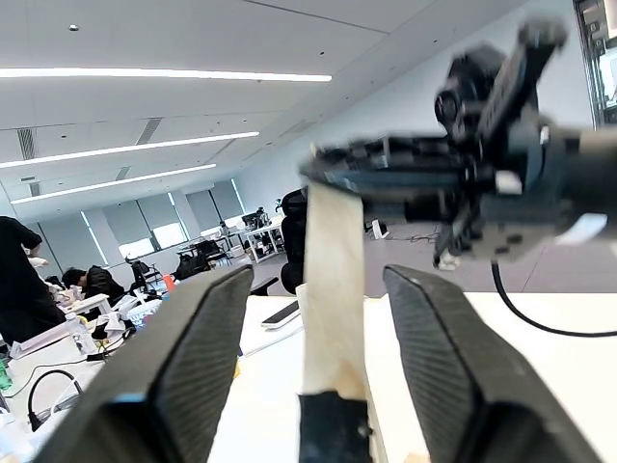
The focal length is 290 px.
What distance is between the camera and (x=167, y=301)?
70 millimetres

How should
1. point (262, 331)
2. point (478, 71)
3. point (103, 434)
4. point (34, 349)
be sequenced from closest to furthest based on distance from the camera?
1. point (103, 434)
2. point (478, 71)
3. point (262, 331)
4. point (34, 349)

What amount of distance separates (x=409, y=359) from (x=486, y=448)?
2.5 centimetres

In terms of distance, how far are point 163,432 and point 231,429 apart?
46.1 cm

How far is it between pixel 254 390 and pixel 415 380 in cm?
51.8

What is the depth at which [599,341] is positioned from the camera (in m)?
0.376

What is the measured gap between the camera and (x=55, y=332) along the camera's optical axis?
44.75 inches

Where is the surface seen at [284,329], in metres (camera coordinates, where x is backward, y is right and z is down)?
(-0.725, -0.073, 0.193)

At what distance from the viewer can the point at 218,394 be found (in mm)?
73

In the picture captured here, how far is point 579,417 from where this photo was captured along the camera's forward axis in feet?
0.957

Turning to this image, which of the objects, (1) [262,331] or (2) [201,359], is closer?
(2) [201,359]

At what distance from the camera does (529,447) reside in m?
0.048

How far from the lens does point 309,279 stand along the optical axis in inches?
4.90

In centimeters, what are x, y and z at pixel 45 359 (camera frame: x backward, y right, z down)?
(-100.4, -93.2, 37.2)

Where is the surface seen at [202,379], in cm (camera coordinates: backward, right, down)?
(-6.6, -2.5, 2.9)

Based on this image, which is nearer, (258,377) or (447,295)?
(447,295)

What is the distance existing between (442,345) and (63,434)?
6.9 cm

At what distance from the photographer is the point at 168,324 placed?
0.064 m

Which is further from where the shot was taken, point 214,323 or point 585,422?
point 585,422

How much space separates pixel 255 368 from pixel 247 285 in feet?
1.831

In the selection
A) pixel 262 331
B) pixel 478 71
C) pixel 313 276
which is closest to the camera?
pixel 313 276

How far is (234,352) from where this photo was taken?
83mm
